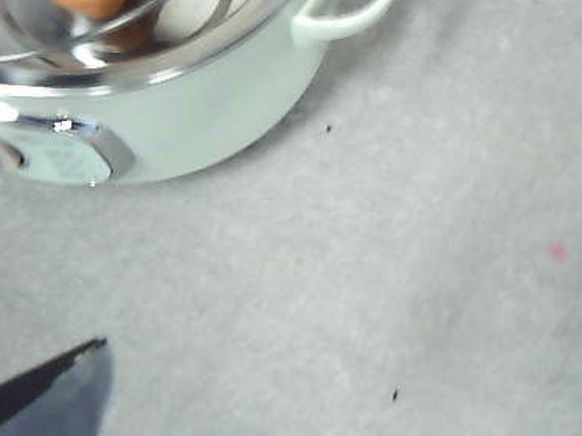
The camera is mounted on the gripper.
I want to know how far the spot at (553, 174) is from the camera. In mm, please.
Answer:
about 430 mm
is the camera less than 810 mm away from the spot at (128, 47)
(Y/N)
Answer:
Y
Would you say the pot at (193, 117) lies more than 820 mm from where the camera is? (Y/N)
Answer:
N
